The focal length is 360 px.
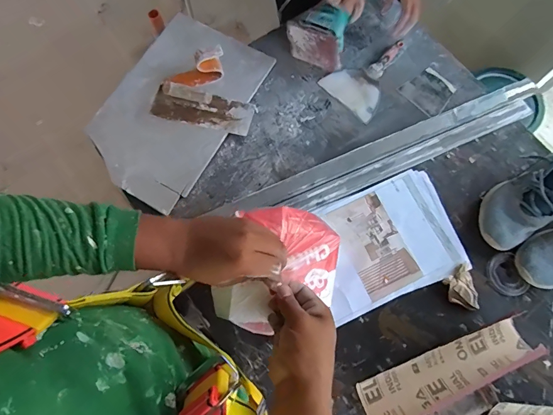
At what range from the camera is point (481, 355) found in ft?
2.070

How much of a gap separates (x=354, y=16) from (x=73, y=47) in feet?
5.020

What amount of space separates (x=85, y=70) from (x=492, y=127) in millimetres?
1714

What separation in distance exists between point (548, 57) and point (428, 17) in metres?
0.504

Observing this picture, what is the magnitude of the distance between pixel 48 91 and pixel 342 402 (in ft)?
5.810

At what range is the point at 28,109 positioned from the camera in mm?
1653

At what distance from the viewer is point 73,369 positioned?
0.292 metres

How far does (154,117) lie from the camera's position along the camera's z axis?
2.538 feet

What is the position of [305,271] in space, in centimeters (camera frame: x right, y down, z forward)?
(4.1, 9.0, 50.9)

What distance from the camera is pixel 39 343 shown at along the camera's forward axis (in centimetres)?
29.5

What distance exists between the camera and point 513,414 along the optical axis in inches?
23.74

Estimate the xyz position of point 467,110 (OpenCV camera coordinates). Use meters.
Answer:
(0.407, -0.206, 0.773)

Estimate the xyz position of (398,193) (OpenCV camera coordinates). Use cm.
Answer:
(24.4, -2.8, 72.8)

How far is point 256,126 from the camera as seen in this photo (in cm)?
77.6

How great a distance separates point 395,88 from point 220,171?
1.403ft

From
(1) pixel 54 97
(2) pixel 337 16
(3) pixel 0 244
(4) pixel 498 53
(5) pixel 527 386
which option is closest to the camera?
(3) pixel 0 244

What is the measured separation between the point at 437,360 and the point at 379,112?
500 millimetres

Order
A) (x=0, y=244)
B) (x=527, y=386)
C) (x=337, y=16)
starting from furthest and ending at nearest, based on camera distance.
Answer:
(x=337, y=16)
(x=527, y=386)
(x=0, y=244)

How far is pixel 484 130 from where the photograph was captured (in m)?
0.769

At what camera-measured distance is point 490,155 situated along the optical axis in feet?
2.503

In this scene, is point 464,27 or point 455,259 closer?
point 455,259

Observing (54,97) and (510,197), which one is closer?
(510,197)

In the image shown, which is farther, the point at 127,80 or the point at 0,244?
the point at 127,80
